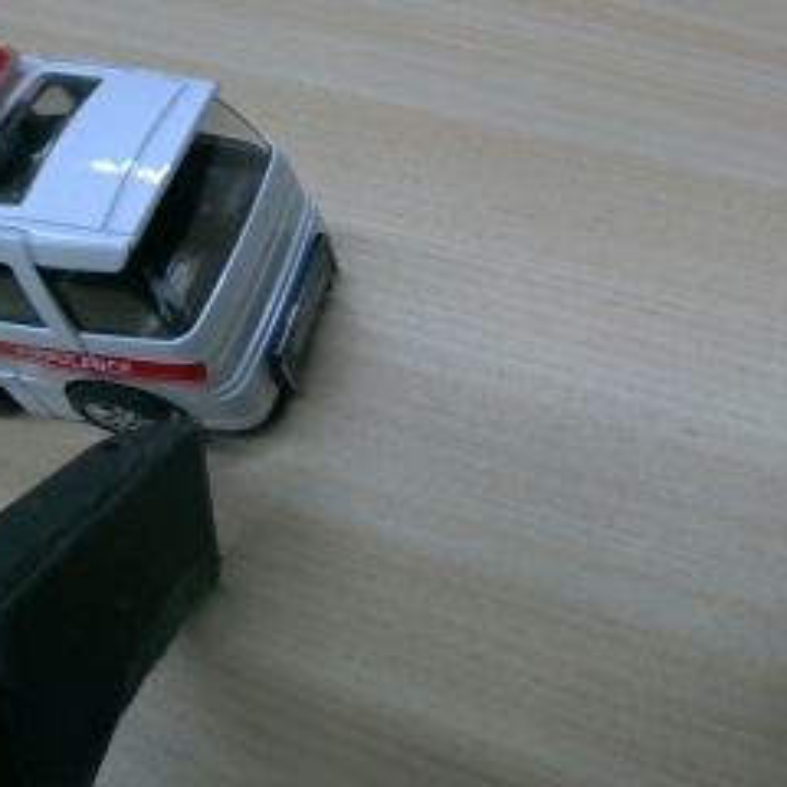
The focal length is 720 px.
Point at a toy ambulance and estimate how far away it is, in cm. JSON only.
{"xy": [93, 263], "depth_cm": 7.5}
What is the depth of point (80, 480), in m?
0.07
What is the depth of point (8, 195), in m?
0.08
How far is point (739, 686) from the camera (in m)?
0.09
